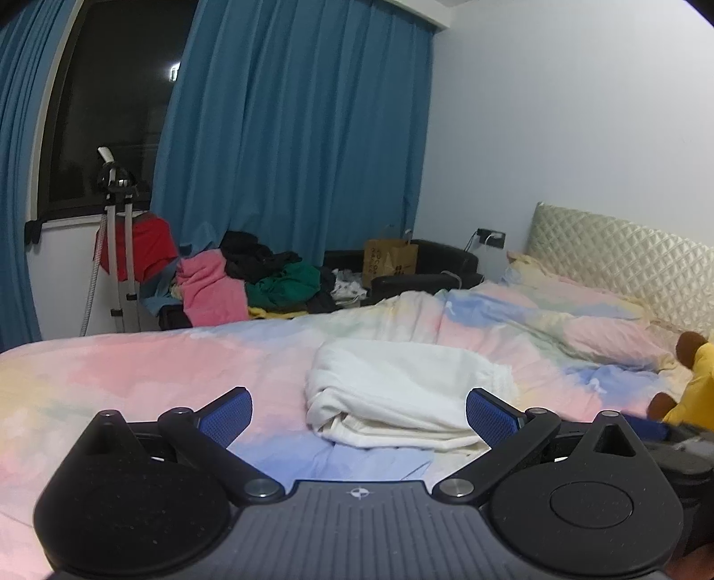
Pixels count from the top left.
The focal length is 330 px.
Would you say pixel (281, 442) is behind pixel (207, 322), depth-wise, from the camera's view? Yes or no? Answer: no
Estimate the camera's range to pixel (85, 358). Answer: approximately 0.48 metres
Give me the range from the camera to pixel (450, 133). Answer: approximately 1.88 metres
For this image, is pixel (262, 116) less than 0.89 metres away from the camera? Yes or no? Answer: no
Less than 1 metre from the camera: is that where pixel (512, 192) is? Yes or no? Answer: no
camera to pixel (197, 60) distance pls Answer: approximately 1.20 metres
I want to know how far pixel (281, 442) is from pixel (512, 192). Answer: approximately 1.66 metres
